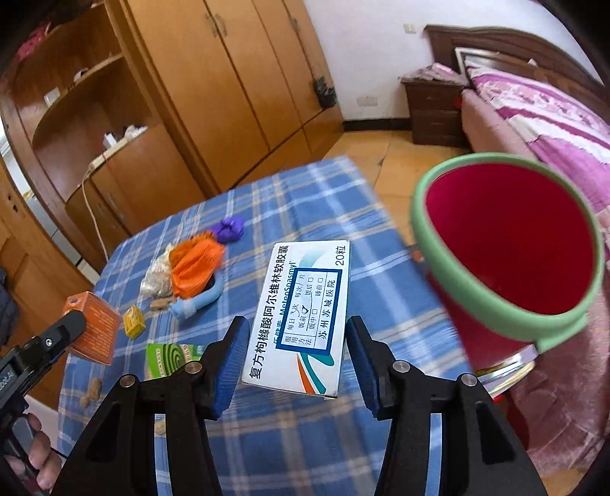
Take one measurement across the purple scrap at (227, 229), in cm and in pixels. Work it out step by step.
True span ≈ 3.3 cm
Edge pixels: (221, 220), (235, 241)
Span in the image = √((235 - 221)² + (241 - 220)²) = 25 px
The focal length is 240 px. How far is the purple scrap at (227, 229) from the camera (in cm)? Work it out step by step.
Depth = focal length · true span / span in the image = 240 · 3.3 / 25 = 31.7 cm
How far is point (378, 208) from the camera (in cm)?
26.1
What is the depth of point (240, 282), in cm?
24.6
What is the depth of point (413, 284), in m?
0.181
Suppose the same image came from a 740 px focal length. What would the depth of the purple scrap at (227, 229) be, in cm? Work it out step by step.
Depth = focal length · true span / span in the image = 740 · 3.3 / 25 = 97.7 cm
